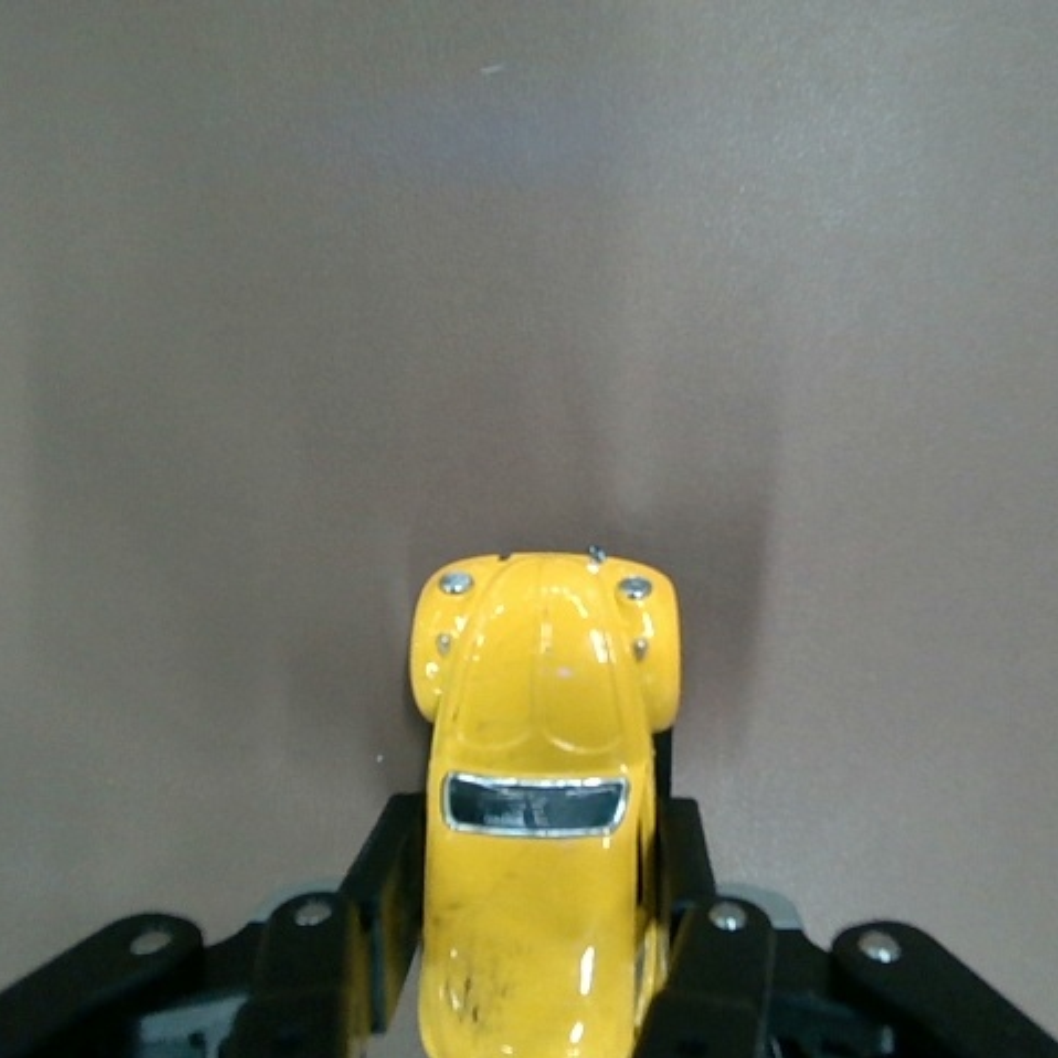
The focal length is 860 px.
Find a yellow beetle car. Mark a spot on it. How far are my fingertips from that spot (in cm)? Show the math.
Where the fingertips would meet: pixel (547, 844), depth ≈ 16.4 cm
Yellow beetle car: pixel (546, 652), depth ≈ 13.4 cm
Ahead = object depth − fingertip depth = 13.4 − 16.4 = -3.0 cm
Right of the fingertips ≈ 0.2 cm
Down from the fingertips ≈ -4.1 cm
Straight-line distance = √(ahead² + right² + down²) = √((-3.0)² + 0.2² + (-4.1)²) = 5.1 cm
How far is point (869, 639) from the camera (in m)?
0.171
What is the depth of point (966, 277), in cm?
16.5
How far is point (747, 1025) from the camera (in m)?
0.089
